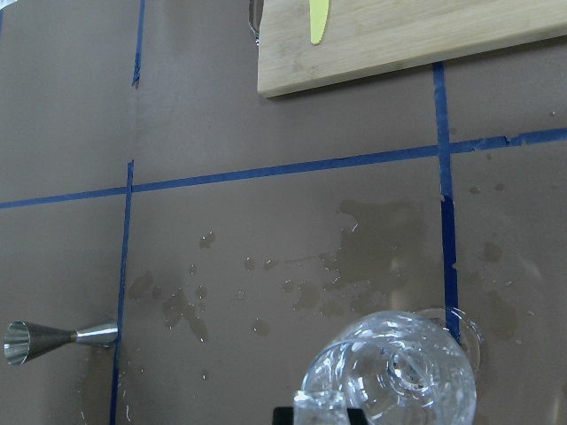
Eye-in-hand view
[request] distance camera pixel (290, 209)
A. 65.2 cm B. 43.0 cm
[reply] B. 43.0 cm
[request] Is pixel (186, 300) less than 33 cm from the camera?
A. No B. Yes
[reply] A. No
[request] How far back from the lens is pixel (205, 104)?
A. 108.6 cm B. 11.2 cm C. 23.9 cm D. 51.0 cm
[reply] D. 51.0 cm
